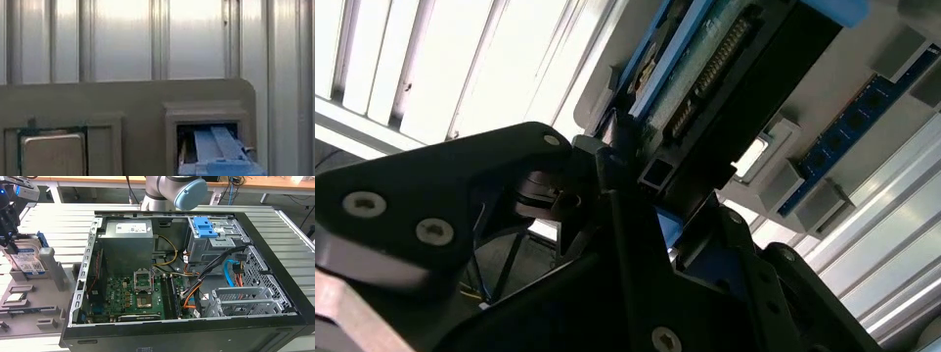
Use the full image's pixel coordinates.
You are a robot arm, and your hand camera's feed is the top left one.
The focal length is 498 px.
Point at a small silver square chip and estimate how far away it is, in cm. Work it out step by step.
Position in the image: (51, 161)
Opposite edges: (21, 164), (85, 164)
Apparent span = 85 − 21 = 64 px
True span ≈ 3.2 cm
Depth = focal length × true span / apparent span = 498 × 3.2 / 64 = 24.9 cm
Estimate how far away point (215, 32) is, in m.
0.28
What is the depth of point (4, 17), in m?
0.27
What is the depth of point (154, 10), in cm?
27.9
